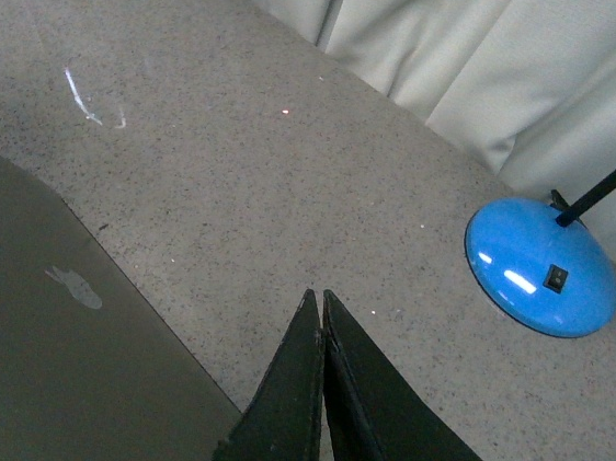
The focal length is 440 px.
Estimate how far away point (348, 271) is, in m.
0.365
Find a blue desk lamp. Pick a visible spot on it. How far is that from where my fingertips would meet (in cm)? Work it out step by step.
Where the fingertips would meet: pixel (306, 301), depth ~ 10.0 cm
Blue desk lamp: pixel (538, 263), depth ~ 36.4 cm
Ahead = object depth - fingertip depth = 36.4 - 10.0 = 26.4 cm
Right of the fingertips ~ 21.6 cm
Down from the fingertips ~ 2.8 cm
Straight-line distance = sqrt(ahead**2 + right**2 + down**2) = sqrt(26.4**2 + 21.6**2 + 2.8**2) = 34.2 cm
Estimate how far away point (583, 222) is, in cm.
41.8
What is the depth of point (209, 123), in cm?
44.5
